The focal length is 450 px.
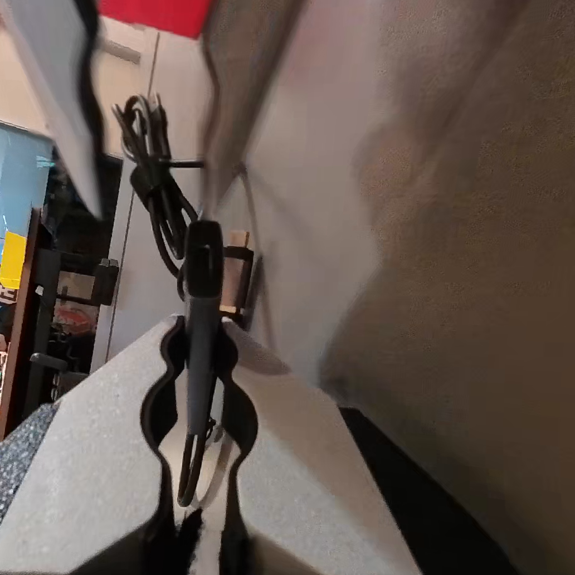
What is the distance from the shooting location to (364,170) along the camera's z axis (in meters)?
0.15

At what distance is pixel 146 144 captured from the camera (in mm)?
157

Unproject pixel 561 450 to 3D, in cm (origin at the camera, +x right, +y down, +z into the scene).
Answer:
(4.3, 2.8, 8.0)

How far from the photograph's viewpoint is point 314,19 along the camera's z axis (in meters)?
0.21

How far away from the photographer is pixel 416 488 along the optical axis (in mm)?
79

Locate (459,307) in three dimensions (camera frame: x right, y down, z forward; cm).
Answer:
(3.5, 0.6, 10.5)

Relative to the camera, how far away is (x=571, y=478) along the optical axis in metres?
0.08

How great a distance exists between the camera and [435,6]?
141 mm

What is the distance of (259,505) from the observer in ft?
0.23

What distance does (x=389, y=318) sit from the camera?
12.2 centimetres

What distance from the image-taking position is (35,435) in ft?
0.25
